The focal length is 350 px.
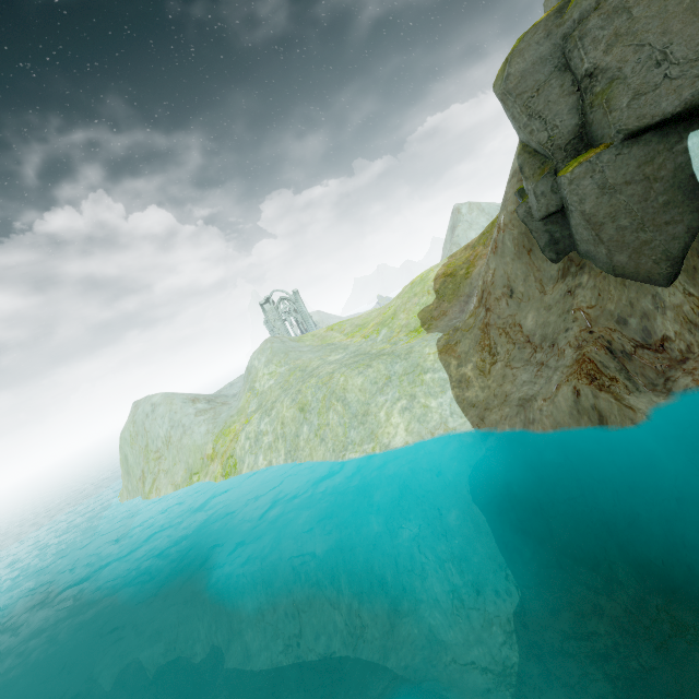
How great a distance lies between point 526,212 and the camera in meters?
15.2

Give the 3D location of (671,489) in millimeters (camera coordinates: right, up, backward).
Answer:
(9692, -4229, -10531)

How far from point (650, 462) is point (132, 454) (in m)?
41.2

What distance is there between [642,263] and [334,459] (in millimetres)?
16421

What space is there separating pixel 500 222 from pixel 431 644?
18.5 metres

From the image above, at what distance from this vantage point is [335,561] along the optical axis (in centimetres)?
1661

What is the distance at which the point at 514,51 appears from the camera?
1273cm

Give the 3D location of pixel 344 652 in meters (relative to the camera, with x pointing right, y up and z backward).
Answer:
(-0.22, -13.37, -15.41)

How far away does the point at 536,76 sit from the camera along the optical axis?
1261 centimetres

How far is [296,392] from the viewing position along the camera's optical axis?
1009 inches

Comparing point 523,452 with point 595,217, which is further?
point 523,452

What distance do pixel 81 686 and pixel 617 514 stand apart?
32460 mm

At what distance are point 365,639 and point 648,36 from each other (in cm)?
2344

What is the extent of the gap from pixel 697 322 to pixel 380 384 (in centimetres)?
1381

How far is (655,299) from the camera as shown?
12.5m

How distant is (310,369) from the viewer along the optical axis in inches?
1139

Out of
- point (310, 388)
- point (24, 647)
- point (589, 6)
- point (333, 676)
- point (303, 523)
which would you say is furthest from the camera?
point (24, 647)

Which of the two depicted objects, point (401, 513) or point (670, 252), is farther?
point (401, 513)

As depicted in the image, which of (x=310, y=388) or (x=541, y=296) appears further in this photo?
(x=310, y=388)

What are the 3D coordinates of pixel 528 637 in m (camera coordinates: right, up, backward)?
(5.83, -9.39, -11.41)

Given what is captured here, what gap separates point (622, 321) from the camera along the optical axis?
12914 millimetres

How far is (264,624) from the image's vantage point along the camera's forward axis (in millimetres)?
17703

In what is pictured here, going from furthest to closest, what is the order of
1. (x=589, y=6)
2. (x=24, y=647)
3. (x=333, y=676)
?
(x=24, y=647), (x=333, y=676), (x=589, y=6)
